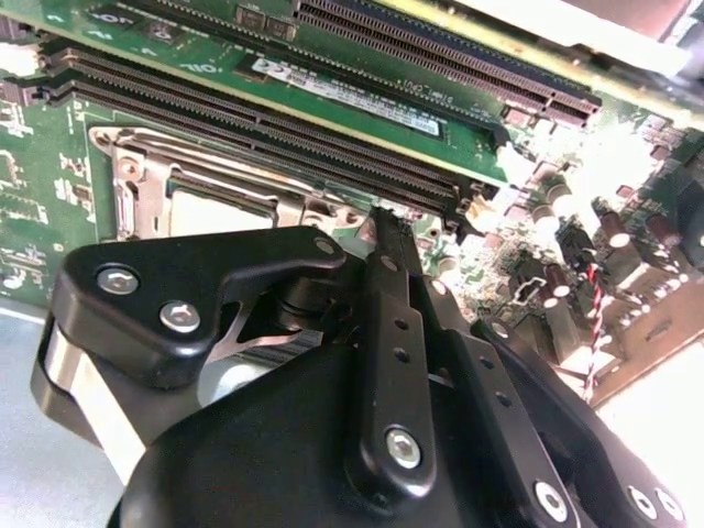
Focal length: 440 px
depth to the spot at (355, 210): 16.4cm
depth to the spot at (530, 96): 12.2cm
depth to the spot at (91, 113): 14.9cm
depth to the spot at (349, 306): 10.8cm
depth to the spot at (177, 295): 7.7cm
